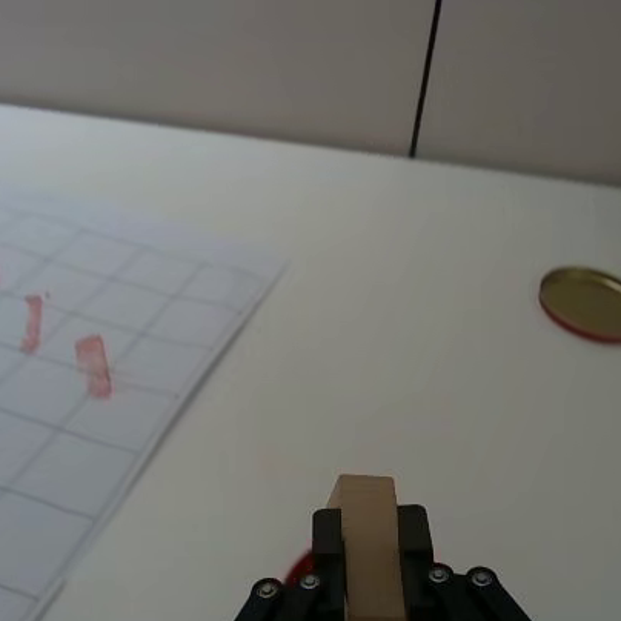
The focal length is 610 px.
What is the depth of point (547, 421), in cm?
28.9
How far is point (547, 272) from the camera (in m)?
0.379
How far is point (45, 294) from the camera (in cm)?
31.2
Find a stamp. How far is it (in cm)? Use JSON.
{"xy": [365, 531], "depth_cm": 16.7}
